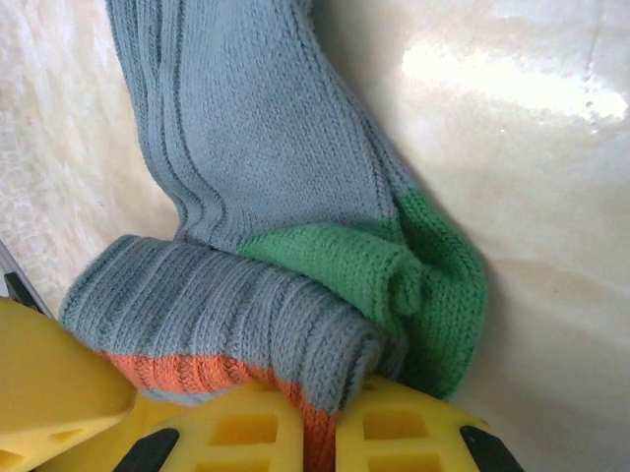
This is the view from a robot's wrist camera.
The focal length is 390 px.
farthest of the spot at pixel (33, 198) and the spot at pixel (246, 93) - the spot at pixel (33, 198)
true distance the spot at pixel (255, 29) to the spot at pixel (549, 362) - 3.4in
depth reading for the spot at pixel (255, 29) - 3.1in
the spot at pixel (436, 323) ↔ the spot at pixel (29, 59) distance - 10.1in
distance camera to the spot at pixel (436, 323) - 2.9in
